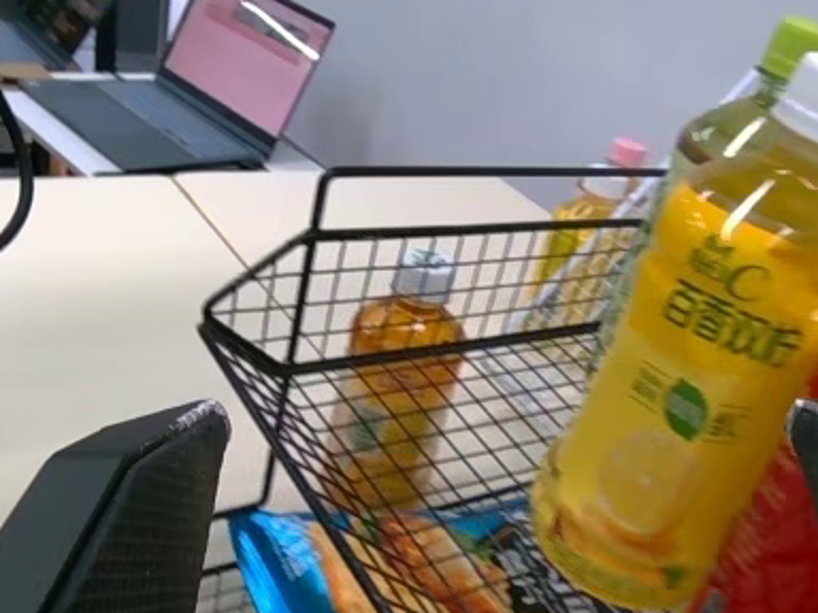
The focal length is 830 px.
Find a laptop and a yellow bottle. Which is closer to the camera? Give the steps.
Laptop: pixel (243, 54), depth ≈ 116.0 cm
Yellow bottle: pixel (765, 250), depth ≈ 18.8 cm
Depths: 18.8 < 116.0
Closer to the camera: yellow bottle
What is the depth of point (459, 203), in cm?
84.0
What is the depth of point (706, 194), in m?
0.199
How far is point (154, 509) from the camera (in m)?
0.076
